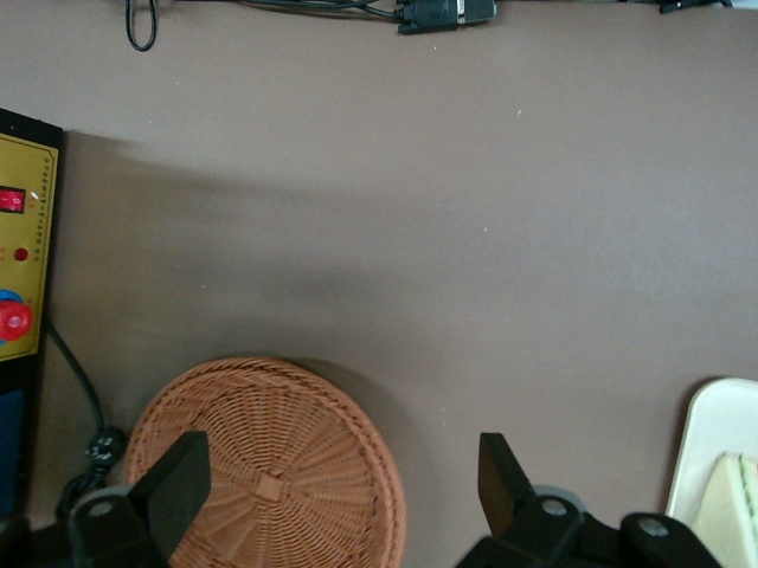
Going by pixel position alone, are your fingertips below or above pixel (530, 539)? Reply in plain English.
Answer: The fingertips appear above pixel (530, 539) in the image.
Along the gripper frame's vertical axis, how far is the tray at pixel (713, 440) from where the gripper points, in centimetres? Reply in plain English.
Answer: The up/down offset of the tray at pixel (713, 440) from the tool axis, in the gripper's frame, is 12.7 centimetres down.
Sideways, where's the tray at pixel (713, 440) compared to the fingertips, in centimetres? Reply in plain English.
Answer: The horizontal offset in the image from the tool tip to the tray at pixel (713, 440) is 31.8 centimetres right.
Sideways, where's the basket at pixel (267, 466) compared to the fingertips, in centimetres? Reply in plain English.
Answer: The horizontal offset in the image from the tool tip to the basket at pixel (267, 466) is 10.7 centimetres left.
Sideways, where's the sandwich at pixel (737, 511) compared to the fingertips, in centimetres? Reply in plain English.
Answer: The horizontal offset in the image from the tool tip to the sandwich at pixel (737, 511) is 32.4 centimetres right.
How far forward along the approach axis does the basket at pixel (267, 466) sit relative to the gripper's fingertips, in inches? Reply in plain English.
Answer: The approach-axis offset between the TCP and the basket at pixel (267, 466) is 11.5 inches.
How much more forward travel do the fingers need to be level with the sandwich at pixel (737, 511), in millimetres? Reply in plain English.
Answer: Projected onto the approach axis, the distance from the fingertips to the sandwich at pixel (737, 511) comes to 209 millimetres.
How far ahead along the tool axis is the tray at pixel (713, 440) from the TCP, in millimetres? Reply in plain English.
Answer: The forward distance from the fingertips along the approach axis to the tray at pixel (713, 440) is 237 millimetres.
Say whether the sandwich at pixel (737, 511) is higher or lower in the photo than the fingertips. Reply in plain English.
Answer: In the photo, the sandwich at pixel (737, 511) appears lower than the fingertips.
